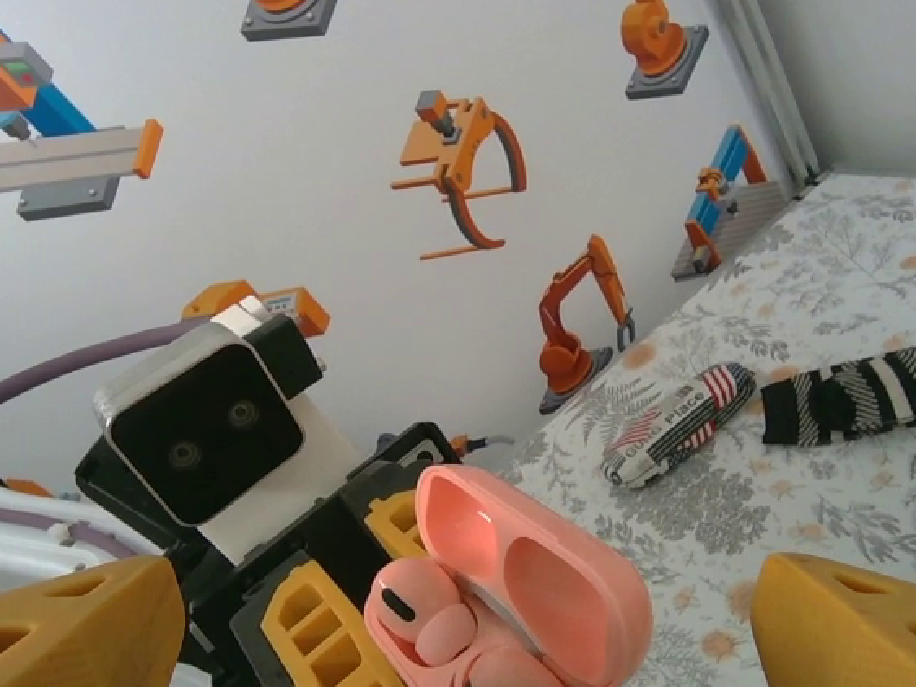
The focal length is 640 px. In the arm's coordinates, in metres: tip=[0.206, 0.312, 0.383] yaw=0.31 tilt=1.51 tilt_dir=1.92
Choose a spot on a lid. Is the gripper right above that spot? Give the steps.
Lid: at (544, 583)
Where the gripper would land: (548, 668)
Offset right in the picture ~ 0.004 m
Offset up in the picture ~ 0.011 m
Picture right, in the arm's axes = (cos(yaw), sin(yaw)) = (cos(0.31), sin(0.31)) = (0.952, 0.305)
Picture up, in the arm's axes = (-sin(yaw), cos(yaw)) = (-0.305, 0.952)
Move = offset right * picture right + offset up * picture up = 0.004 * (0.952, 0.305) + 0.011 * (-0.305, 0.952) = (0.000, 0.012) m
New position = tip + move = (0.206, 0.312) + (0.000, 0.012) = (0.206, 0.324) m
Length of the move = sqrt(0.000**2 + 0.012**2) = 0.012 m
Lined up (within 0.02 m)? 0.012 < 0.02, so yes
